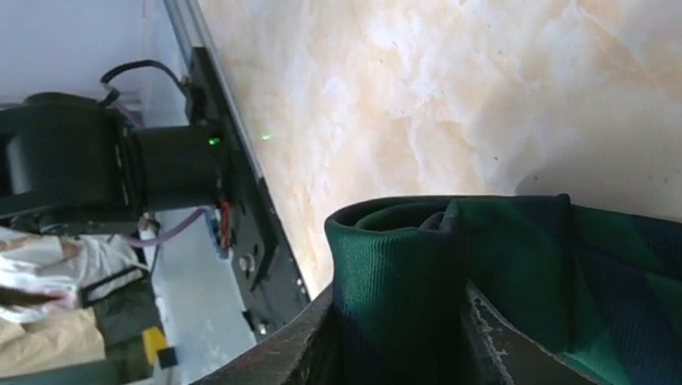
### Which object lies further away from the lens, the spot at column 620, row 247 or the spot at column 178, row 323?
spot at column 178, row 323

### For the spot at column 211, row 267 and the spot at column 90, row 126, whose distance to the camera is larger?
spot at column 211, row 267

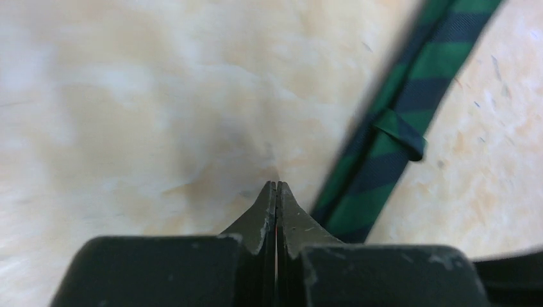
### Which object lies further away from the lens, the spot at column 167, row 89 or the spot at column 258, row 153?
spot at column 258, row 153

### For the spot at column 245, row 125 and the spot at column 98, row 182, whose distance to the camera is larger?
spot at column 245, row 125

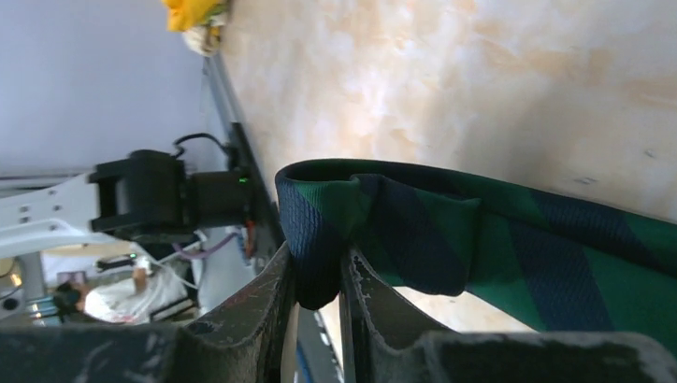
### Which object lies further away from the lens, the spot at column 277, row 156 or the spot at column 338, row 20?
spot at column 277, row 156

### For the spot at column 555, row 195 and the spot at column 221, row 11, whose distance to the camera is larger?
spot at column 221, row 11

